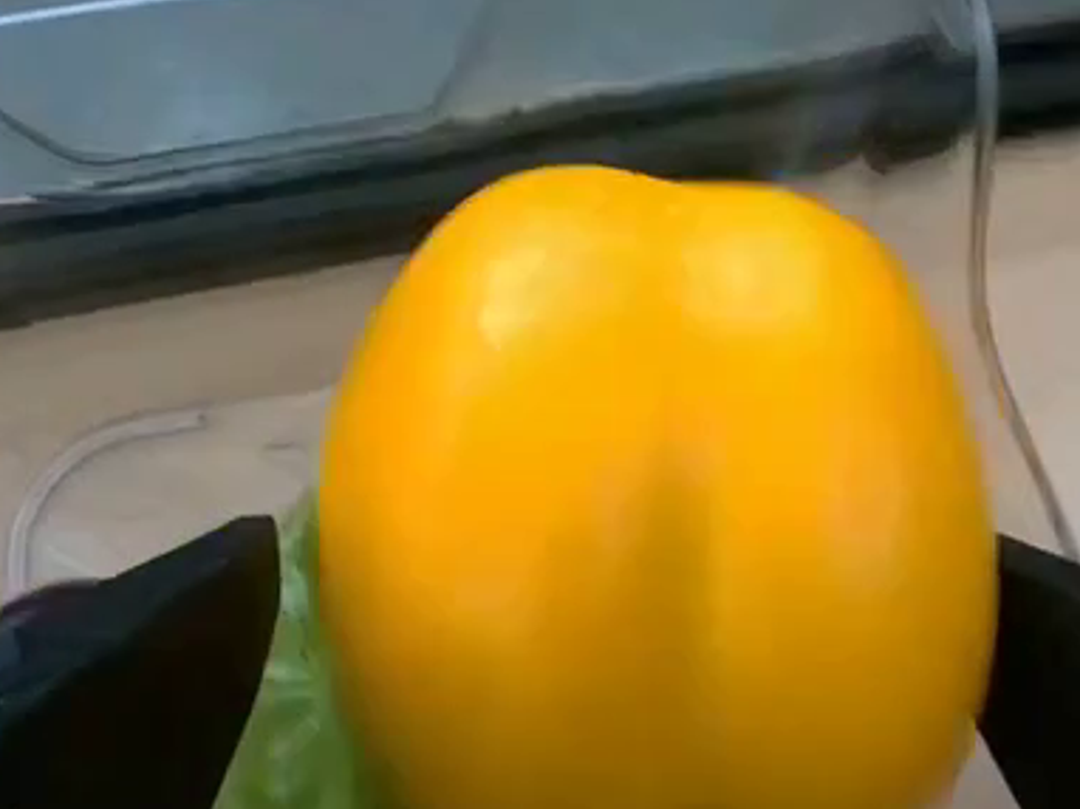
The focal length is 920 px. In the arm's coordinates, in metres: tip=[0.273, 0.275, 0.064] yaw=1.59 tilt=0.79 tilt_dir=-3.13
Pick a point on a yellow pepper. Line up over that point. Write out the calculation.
Yellow pepper: pixel (657, 536)
Going straight down, the gripper lands at: (592, 577)
Gap right in the image ~ 0.003 m
Gap up in the image ~ -0.004 m
Image right, in the arm's axes = (cos(yaw), sin(yaw)) = (cos(1.59), sin(1.59)) = (-0.019, 1.000)
Image up, in the arm's axes = (-sin(yaw), cos(yaw)) = (-1.000, -0.019)
Move = gap right * image right + gap up * image up = 0.003 * (-0.019, 1.000) + (-0.004) * (-1.000, -0.019) = (0.004, 0.003) m
Goal = tip + move = (0.273, 0.275) + (0.004, 0.003) = (0.277, 0.278) m
Distance to move = sqrt(0.004**2 + 0.003**2) = 0.005 m
Lined up before the move (within 0.02 m)? 0.005 < 0.02, so yes
